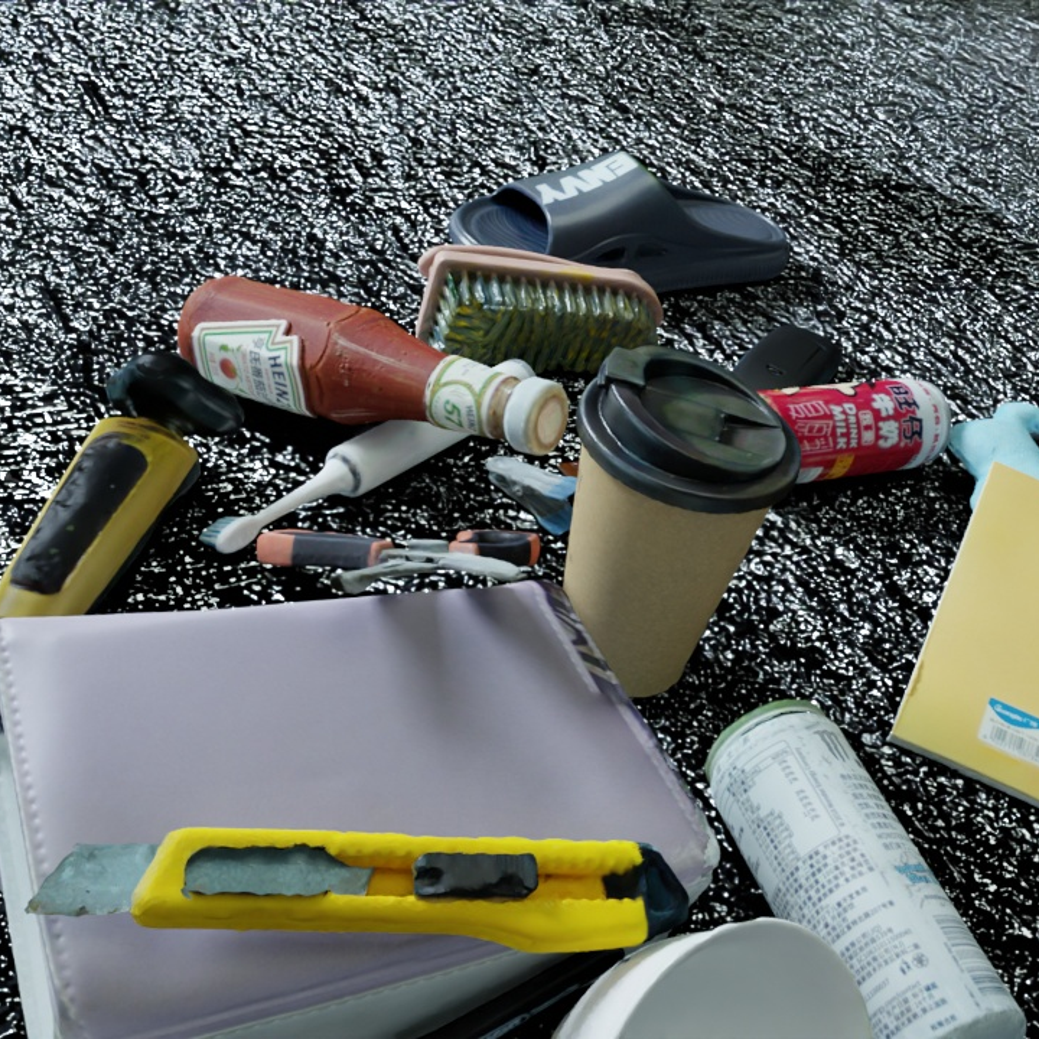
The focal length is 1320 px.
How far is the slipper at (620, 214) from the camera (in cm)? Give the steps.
Edge pixels: (474, 199), (781, 274)
Actual size across the line of sight: about 21.3 cm
Size in pixels = sqrt((781 - 474)^2 + (274 - 199)^2) = 316 px
Distance from the camera = focal length * actual size / size in pixels = 1320 * 21.3 / 316 = 89.0 cm
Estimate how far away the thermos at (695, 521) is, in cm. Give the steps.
Edge pixels: (653, 346), (653, 696)
Actual size across the line of sight: about 14.8 cm
Size in pixels = 696 - 346 = 350 px
Distance from the camera = focal length * actual size / size in pixels = 1320 * 14.8 / 350 = 55.8 cm
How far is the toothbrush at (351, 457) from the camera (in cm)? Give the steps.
Edge pixels: (205, 541), (532, 374)
Actual size across the line of sight: about 18.1 cm
Size in pixels = sqrt((532 - 205)^2 + (541 - 374)^2) = 367 px
Distance from the camera = focal length * actual size / size in pixels = 1320 * 18.1 / 367 = 65.1 cm
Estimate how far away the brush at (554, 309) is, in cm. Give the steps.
Edge pixels: (423, 292), (657, 334)
Actual size across the line of sight: about 13.9 cm
Size in pixels = sqrt((657 - 423)^2 + (334 - 292)^2) = 238 px
Distance from the camera = focal length * actual size / size in pixels = 1320 * 13.9 / 238 = 77.1 cm
